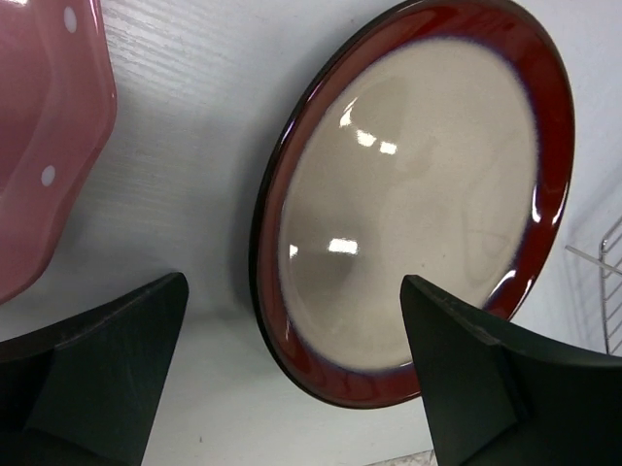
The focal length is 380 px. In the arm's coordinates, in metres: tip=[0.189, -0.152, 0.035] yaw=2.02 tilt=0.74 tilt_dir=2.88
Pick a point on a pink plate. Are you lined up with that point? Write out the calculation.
Pink plate: at (44, 136)
Going straight down, the gripper lands at: (277, 269)
Error right in the picture ≈ -0.072 m
Error up in the picture ≈ 0.057 m
Picture right, in the arm's axes = (cos(yaw), sin(yaw)) = (cos(2.02), sin(2.02)) = (-0.434, 0.901)
Picture up, in the arm's axes = (-sin(yaw), cos(yaw)) = (-0.901, -0.434)
Move = error right × picture right + error up × picture up = -0.072 × (-0.434, 0.901) + 0.057 × (-0.901, -0.434) = (-0.020, -0.090) m
Target = tip + move = (0.189, -0.152) + (-0.020, -0.090) = (0.169, -0.242) m
Length of the move = √((-0.020)² + (-0.090)²) = 0.092 m
Lined up (within 0.02 m)? 0.092 ≥ 0.02, so no
